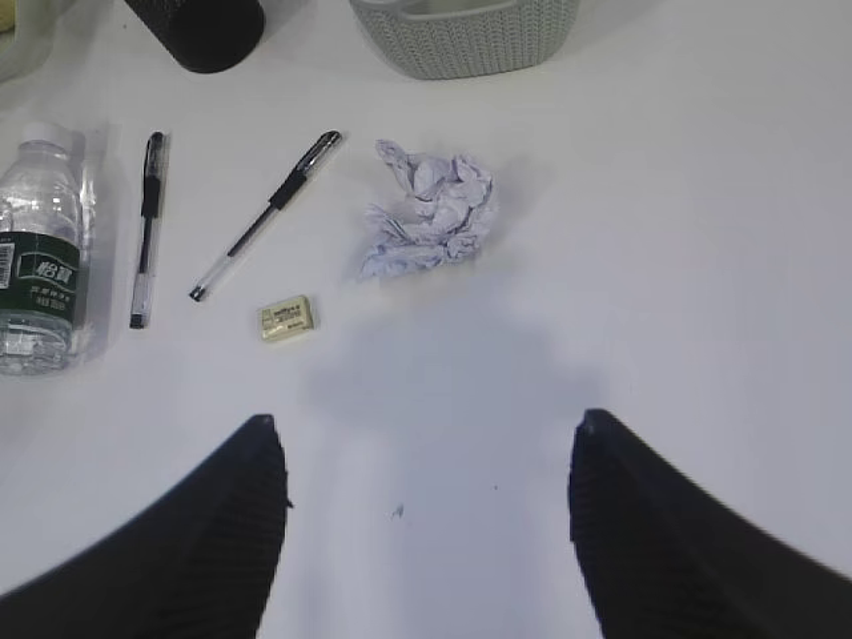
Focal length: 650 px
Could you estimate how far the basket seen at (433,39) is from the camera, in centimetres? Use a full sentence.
The estimated depth of the basket seen at (433,39) from the camera is 40.0 cm.
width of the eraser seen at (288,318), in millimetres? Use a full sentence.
A gripper closing on the eraser seen at (288,318) needs an opening of about 23 mm.
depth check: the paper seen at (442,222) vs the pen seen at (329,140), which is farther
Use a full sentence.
Ranking the paper seen at (442,222) and the pen seen at (329,140) by depth, the farther comes out as the pen.
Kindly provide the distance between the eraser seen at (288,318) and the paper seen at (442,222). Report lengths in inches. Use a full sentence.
Going straight from the eraser seen at (288,318) to the paper seen at (442,222) covers 4.5 in.
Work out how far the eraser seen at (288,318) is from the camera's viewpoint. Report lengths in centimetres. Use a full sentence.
The distance between the lens and the eraser seen at (288,318) is 41.2 cm.
